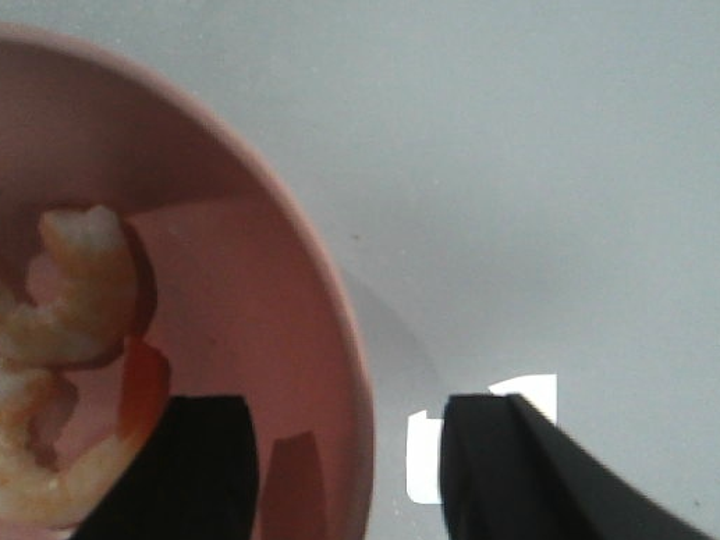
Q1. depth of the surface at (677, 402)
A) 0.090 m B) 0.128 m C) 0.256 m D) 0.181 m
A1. D

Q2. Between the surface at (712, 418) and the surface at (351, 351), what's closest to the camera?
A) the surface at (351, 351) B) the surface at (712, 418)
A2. A

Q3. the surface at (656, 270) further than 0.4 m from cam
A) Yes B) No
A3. B

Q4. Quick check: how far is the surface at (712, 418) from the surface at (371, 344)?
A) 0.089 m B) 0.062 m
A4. A

